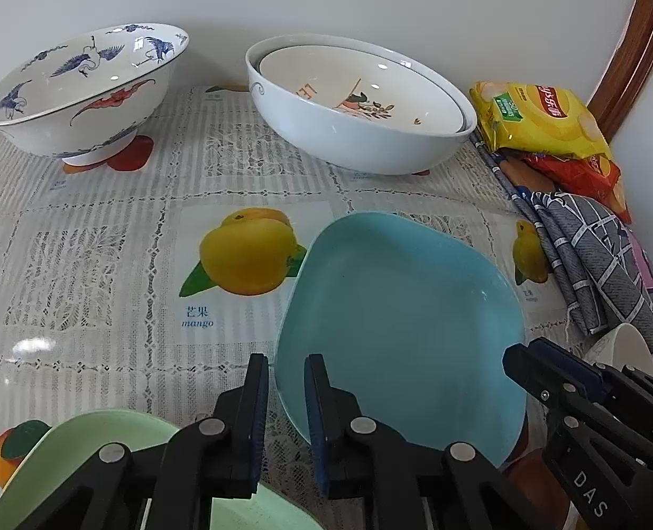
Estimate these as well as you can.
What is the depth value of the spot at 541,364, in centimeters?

Somewhere near 12.5 centimeters.

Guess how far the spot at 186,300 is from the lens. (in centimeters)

Estimated at 16.3 centimeters.

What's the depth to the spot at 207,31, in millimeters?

Around 258 millimeters.

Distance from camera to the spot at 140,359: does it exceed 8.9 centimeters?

Yes.

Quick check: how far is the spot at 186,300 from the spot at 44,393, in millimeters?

100 millimeters or so.

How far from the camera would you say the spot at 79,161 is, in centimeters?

About 19.9 centimeters.

